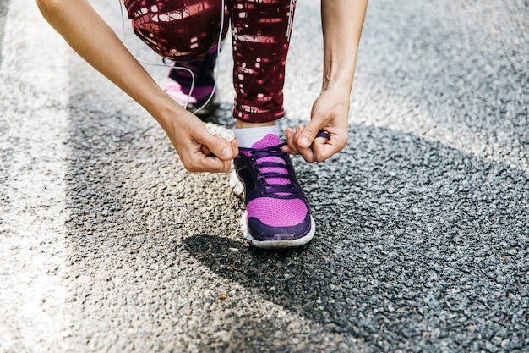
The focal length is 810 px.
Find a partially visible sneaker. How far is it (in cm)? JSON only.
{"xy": [272, 197], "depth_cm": 123.0}
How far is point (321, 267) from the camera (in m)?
1.179
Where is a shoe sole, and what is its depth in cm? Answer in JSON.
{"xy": [277, 242], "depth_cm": 119.0}
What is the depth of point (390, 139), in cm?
147.3
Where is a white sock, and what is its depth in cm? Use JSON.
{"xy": [253, 135], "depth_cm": 126.8}
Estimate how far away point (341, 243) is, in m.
1.229
